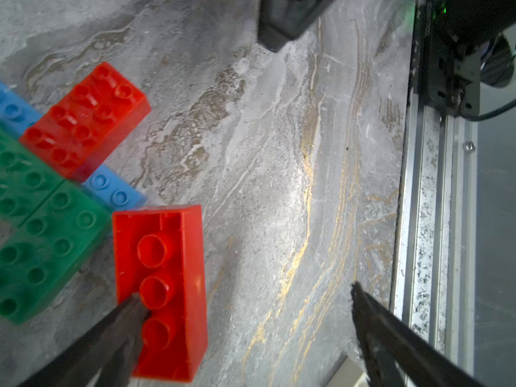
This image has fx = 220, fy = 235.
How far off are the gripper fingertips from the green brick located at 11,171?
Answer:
Approx. 13.9 centimeters
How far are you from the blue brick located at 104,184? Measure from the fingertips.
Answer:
Approx. 11.4 centimeters
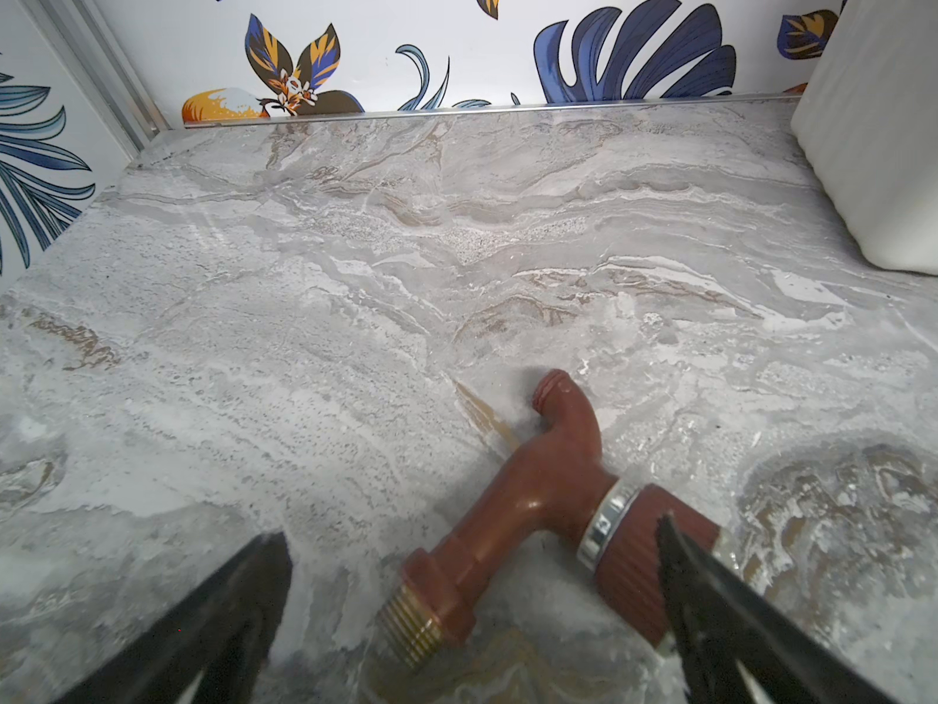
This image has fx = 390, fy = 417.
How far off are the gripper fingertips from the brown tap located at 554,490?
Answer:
Approx. 4.8 centimeters
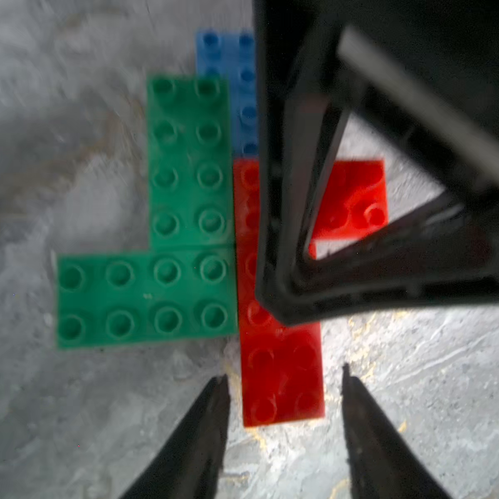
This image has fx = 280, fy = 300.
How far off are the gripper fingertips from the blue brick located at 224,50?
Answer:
Approx. 13.8 centimeters
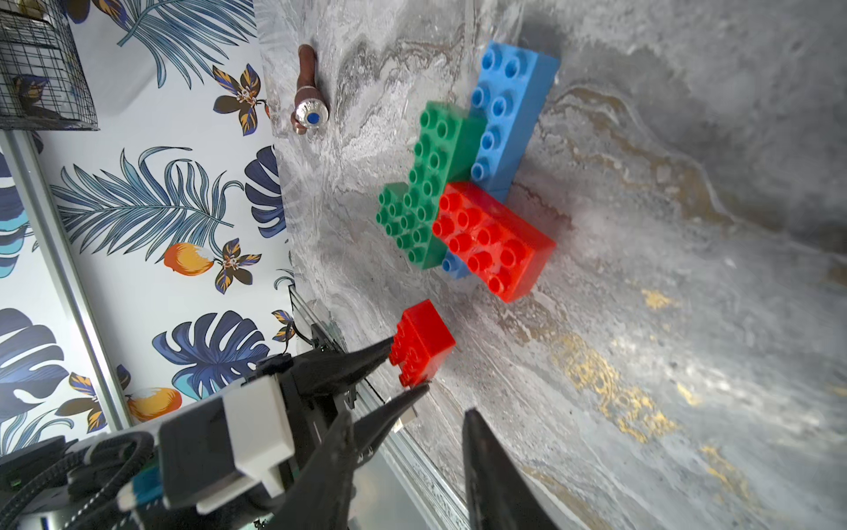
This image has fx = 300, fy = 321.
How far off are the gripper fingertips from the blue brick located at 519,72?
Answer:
Approx. 14.6 centimeters
